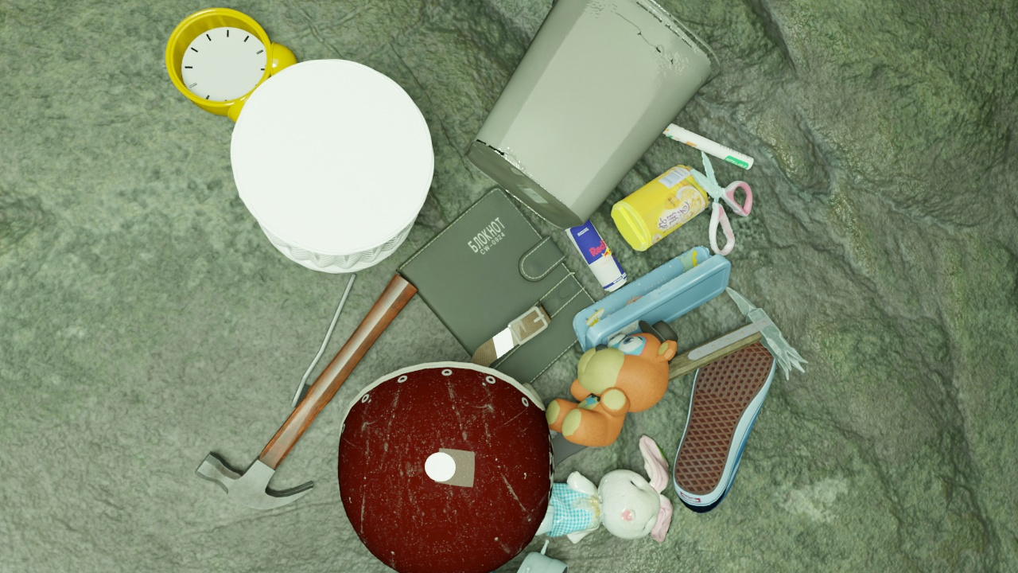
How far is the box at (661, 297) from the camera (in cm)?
89.2
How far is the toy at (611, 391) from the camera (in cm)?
80.8
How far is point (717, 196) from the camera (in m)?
0.871
